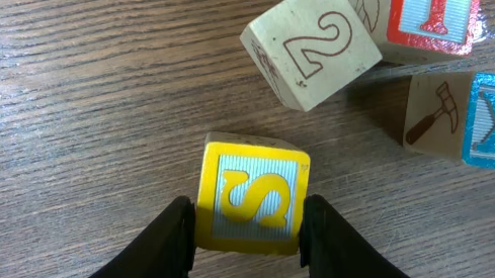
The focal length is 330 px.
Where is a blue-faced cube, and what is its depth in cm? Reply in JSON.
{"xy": [477, 112], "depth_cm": 10.2}
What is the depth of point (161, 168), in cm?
11.8
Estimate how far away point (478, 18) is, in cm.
13.5
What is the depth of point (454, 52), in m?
0.10
